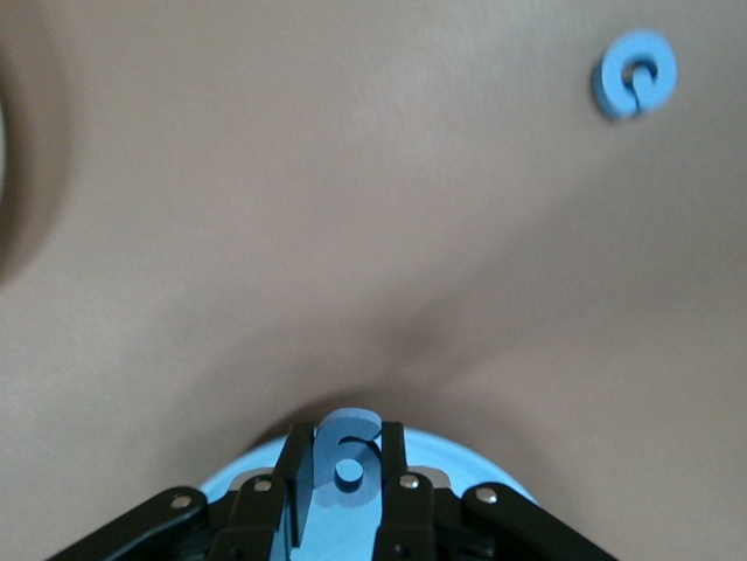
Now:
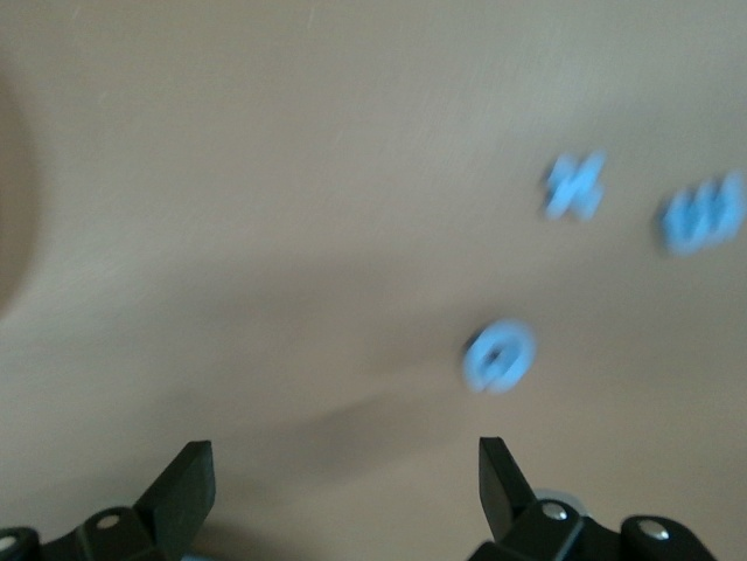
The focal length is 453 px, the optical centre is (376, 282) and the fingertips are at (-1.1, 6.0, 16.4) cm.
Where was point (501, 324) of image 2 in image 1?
[621, 43]
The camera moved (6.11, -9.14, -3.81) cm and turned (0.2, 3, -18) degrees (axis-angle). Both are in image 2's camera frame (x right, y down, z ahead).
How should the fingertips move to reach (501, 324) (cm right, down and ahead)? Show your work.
Match in image 1: (621, 43)
Lens distortion: small
With the camera's turn undone = (621, 43) rotated by (-0.2, -3, 18) degrees = (650, 133)
Shift in y = 133 - 324 = -191 px
Pixels from centre = 133 - 282 = -149 px
Depth = (focal length × move down - pixels from centre × move ahead) / shift = (453 × (-9.14) - (-149) × (-3.81)) / (-191) = (-4140.42 - 567.69) / (-191) = -4708.11 / (-191) = 24.6 cm
Right of the camera = (x - centre x) × depth / focal length = (501 - 376) × 24.6 / 453 = 6.8 cm
Down from the camera = (y - centre y) × depth / focal length = (324 - 282) × 24.6 / 453 = 2.3 cm
Offset = (right, down, depth) - fingertips = (6.8, 2.3, 24.6) - (-1.1, 6.0, 16.4) = (7.9, -3.7, 8.2) cm
Between the fingers? no
